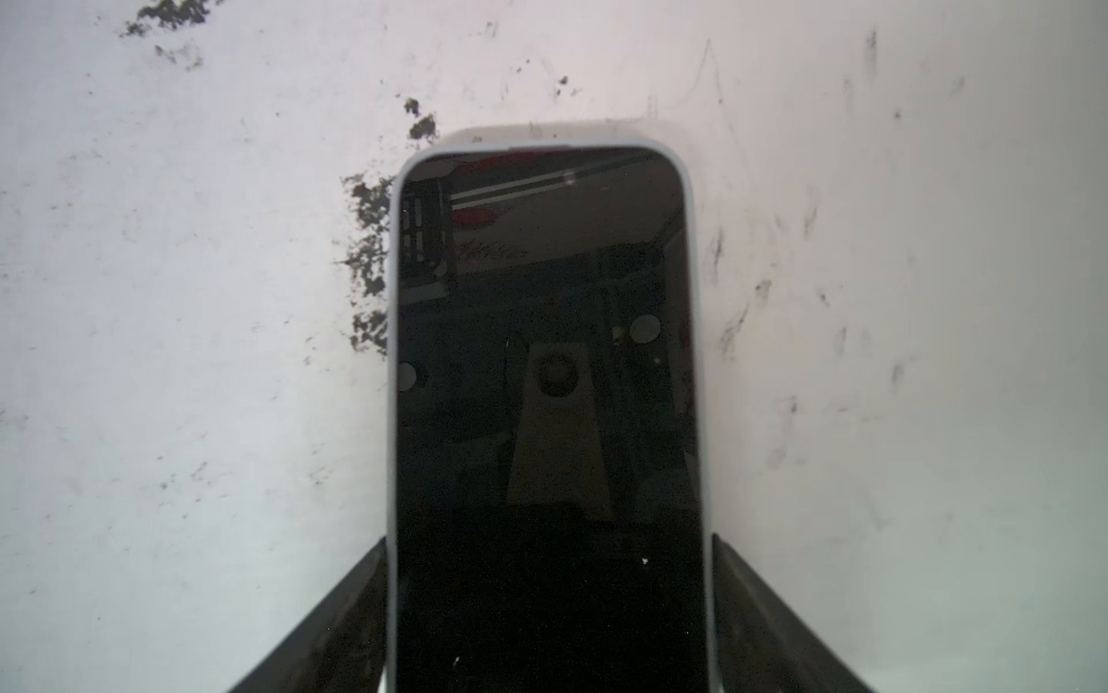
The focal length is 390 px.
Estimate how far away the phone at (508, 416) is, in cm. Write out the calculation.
Real span ~ 7.3 cm
Edge pixels: (390, 417), (696, 416)
Span in pixels = sqrt((696 - 390)**2 + (417 - 416)**2) = 306 px
Distance from the camera = focal length * real span / span in pixels = 390 * 7.3 / 306 = 9.3 cm
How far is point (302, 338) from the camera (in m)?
0.104
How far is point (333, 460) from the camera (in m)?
0.101
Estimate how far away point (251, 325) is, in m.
0.104
